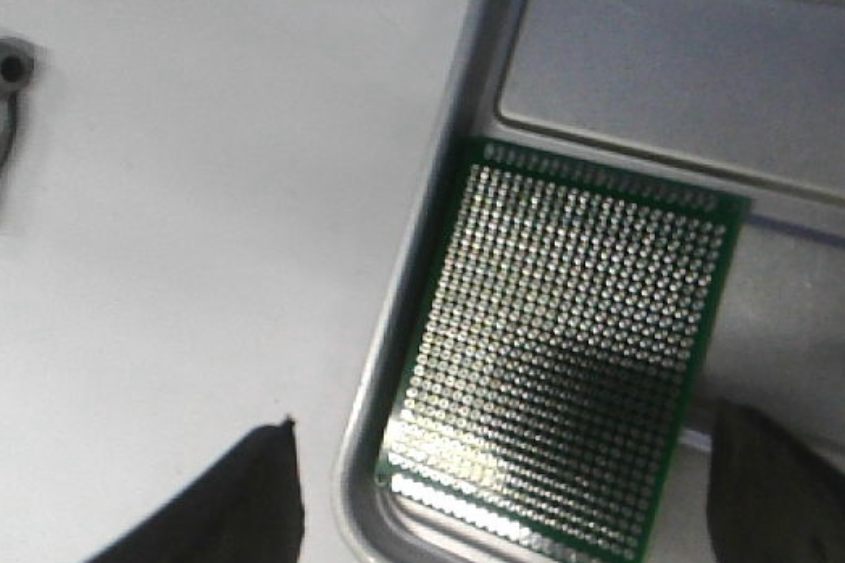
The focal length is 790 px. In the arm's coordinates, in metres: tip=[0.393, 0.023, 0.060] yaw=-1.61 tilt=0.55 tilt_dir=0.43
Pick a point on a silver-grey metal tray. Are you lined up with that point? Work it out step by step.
Silver-grey metal tray: pixel (810, 70)
Where the gripper would land: (571, 439)
Gap right in the image ≈ 0.050 m
Gap up in the image ≈ 0.071 m
Image right, in the arm's axes = (cos(yaw), sin(yaw)) = (cos(-1.61), sin(-1.61)) = (-0.039, -0.999)
Image up, in the arm's axes = (-sin(yaw), cos(yaw)) = (0.999, -0.039)
Move = gap right × image right + gap up × image up = 0.050 × (-0.039, -0.999) + 0.071 × (0.999, -0.039) = (0.069, -0.053) m
Goal = tip + move = (0.393, 0.023) + (0.069, -0.053) = (0.462, -0.030) m
Distance to move = √(0.069² + (-0.053)²) = 0.087 m
Lined up (within 0.02 m)? 0.087 ≥ 0.02, so no
